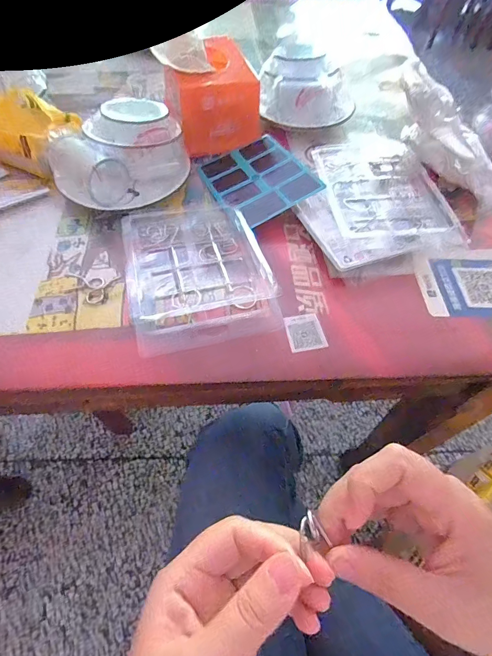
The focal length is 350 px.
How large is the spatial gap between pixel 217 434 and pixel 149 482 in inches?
8.50

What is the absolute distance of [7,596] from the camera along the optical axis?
793mm

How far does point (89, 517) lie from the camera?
890 millimetres

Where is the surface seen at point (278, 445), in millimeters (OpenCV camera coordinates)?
(91, 333, 1002)

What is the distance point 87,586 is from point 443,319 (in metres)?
0.941

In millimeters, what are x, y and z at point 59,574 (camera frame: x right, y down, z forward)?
(-431, 572, 822)

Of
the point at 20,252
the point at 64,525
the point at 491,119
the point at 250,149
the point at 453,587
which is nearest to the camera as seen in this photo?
the point at 453,587

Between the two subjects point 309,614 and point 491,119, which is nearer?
point 309,614

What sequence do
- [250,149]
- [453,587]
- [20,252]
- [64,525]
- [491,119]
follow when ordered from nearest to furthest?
[453,587]
[20,252]
[250,149]
[64,525]
[491,119]

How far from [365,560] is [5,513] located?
1.020m

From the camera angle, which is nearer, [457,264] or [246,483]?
[457,264]

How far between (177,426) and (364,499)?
34.97 inches

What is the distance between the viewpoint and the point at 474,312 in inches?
14.07

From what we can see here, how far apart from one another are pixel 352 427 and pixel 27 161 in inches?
37.85

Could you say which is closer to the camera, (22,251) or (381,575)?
(381,575)

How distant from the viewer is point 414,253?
1.259 feet

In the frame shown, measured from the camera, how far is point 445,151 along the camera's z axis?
0.428 meters

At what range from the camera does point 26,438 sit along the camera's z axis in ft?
3.204

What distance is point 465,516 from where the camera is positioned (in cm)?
16.8

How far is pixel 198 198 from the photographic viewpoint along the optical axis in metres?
0.441

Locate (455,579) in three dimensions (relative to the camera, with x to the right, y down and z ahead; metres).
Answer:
(0.102, 0.122, 0.173)

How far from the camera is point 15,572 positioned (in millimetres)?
822

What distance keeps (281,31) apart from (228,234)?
0.613 metres
